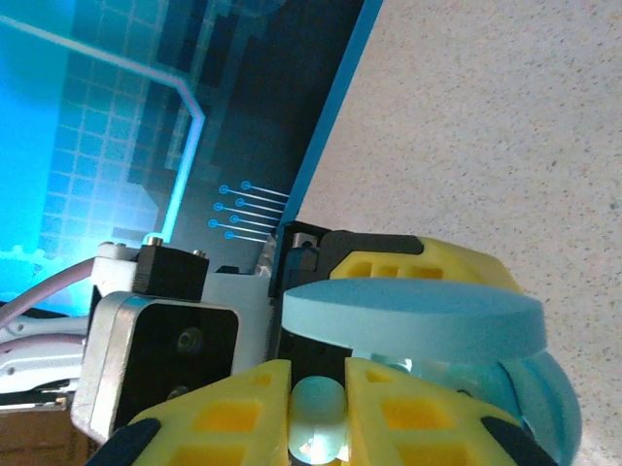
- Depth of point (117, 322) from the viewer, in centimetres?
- I'd estimate 10.5 centimetres.
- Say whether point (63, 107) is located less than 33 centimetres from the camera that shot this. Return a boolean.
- false
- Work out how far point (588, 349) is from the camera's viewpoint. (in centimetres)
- That's 30.0 centimetres.
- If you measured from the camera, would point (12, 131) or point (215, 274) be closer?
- Going with point (215, 274).
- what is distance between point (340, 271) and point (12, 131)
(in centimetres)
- Best guess: 63.9 centimetres.
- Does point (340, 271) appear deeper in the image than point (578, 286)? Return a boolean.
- false
